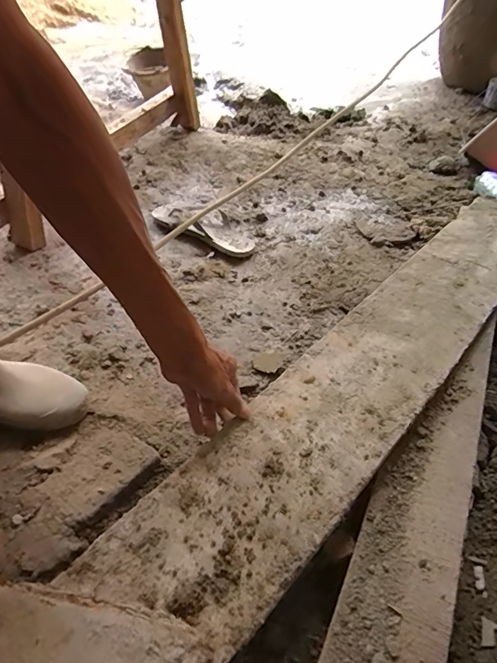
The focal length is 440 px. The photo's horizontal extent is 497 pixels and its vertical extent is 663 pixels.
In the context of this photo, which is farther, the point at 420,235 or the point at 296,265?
the point at 420,235

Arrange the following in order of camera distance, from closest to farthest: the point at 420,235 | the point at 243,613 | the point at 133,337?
the point at 243,613
the point at 133,337
the point at 420,235

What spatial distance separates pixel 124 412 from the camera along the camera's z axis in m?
0.680

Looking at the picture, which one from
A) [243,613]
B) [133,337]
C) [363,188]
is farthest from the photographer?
[363,188]

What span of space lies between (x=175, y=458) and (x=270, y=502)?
18.0cm

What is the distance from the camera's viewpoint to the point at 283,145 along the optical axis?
1413 millimetres

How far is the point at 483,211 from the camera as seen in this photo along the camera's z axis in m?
1.023

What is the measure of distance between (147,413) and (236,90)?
1.845 metres

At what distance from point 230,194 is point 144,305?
85.8 centimetres

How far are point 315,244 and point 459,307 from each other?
16.33 inches

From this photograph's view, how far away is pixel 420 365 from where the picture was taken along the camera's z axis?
2.194 ft

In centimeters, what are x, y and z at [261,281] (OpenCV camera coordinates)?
(2.9, -10.9, 95.9)

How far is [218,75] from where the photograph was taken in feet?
7.053

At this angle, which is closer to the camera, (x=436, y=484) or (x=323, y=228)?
(x=436, y=484)

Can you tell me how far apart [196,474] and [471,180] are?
48.66 inches

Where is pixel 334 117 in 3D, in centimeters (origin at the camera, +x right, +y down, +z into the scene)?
(32.8, -81.7, 168.0)

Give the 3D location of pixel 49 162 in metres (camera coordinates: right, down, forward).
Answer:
(-0.154, -0.131, 0.353)

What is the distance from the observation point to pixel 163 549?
1.554 feet

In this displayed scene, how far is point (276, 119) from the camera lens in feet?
5.160

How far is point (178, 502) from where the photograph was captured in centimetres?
50.9

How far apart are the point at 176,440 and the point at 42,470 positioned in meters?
0.178

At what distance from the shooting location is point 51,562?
1.673ft

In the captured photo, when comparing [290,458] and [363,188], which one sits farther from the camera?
[363,188]
